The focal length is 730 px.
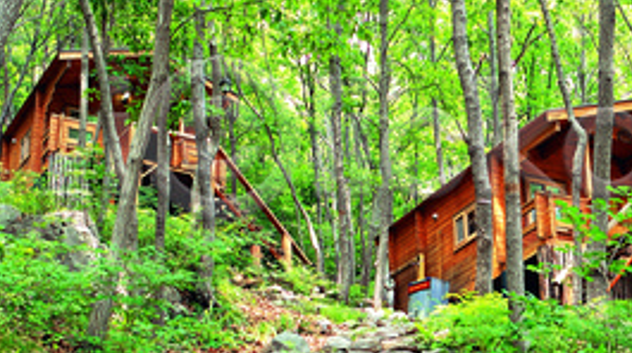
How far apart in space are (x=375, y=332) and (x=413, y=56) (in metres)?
13.1

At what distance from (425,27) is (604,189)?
13.3 metres

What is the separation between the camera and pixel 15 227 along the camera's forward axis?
12042 mm

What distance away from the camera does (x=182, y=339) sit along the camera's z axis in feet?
31.0

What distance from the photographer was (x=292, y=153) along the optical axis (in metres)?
29.0

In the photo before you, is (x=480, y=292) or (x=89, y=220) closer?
(x=480, y=292)

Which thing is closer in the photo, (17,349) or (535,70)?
(17,349)

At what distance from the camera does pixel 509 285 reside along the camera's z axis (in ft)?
30.3

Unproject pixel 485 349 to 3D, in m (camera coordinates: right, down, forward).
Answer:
(2.15, 2.18, 9.02)

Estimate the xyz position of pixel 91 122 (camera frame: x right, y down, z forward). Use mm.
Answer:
(-5913, -1492, 21019)

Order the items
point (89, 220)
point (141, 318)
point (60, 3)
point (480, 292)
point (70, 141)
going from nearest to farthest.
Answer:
point (141, 318) < point (480, 292) < point (89, 220) < point (70, 141) < point (60, 3)

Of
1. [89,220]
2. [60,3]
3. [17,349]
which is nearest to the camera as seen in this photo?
[17,349]

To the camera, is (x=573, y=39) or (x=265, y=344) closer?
(x=265, y=344)

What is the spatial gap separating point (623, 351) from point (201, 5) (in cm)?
681

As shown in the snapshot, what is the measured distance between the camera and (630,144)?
695 inches

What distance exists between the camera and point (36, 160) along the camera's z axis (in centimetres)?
2142

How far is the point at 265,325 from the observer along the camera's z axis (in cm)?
1278

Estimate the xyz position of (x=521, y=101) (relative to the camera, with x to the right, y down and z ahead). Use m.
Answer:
(7.58, -2.76, 25.84)

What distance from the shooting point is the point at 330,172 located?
28926 mm

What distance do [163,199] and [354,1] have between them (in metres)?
3.84

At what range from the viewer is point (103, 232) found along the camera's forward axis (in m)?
15.0

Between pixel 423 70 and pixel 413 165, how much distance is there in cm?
1170

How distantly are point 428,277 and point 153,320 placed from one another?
14198 mm
